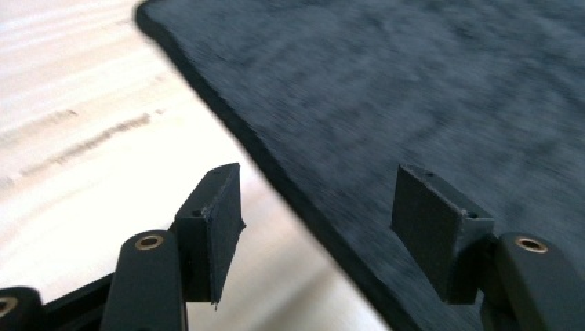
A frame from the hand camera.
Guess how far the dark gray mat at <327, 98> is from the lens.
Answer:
It's 186 millimeters away.
